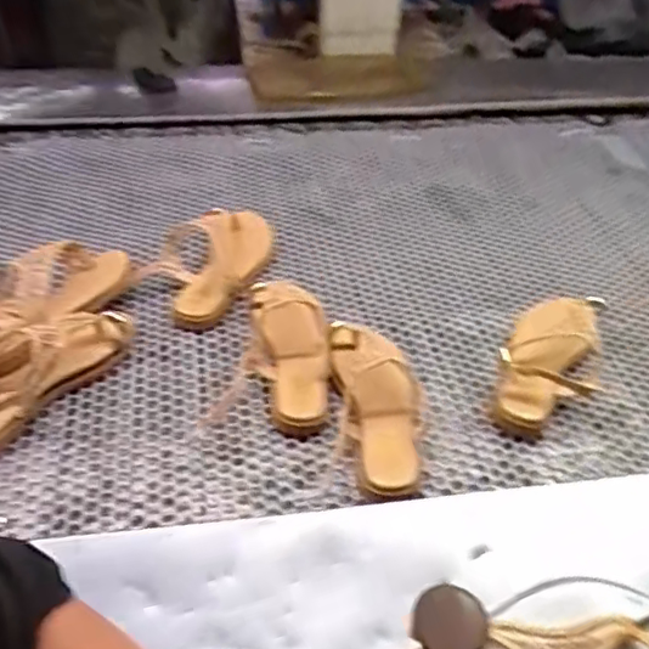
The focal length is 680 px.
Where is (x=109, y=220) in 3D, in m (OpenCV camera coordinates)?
(-0.320, -0.155, 1.016)

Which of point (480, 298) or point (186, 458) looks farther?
point (480, 298)

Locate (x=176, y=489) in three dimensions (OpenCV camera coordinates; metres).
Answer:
(-0.135, 0.151, 0.625)

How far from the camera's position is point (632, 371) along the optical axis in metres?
0.77

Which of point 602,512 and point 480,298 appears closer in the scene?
point 602,512

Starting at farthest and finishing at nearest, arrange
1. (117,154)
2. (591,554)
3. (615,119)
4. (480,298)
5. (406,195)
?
(615,119) > (117,154) > (406,195) > (480,298) > (591,554)

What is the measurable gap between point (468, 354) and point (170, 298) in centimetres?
36.0

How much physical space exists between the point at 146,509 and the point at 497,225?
651mm

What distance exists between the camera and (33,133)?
1.19 m

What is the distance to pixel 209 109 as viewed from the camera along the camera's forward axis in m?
1.26

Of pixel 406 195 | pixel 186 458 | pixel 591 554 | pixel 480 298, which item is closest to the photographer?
pixel 591 554

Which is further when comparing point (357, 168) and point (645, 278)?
point (357, 168)

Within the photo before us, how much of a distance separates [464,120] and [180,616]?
3.468 ft

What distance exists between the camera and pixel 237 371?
73.8cm

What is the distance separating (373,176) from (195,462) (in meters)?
0.63

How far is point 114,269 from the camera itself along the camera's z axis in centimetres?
88.8

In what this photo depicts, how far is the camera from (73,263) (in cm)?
87.0

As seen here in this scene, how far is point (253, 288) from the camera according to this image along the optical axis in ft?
2.65

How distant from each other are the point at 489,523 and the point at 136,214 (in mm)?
712

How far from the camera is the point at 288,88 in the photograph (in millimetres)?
1287

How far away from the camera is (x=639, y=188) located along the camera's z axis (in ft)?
3.67

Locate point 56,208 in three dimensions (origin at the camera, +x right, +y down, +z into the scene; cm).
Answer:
(-41.7, -18.1, 106.1)

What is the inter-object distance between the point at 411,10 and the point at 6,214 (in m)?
0.99
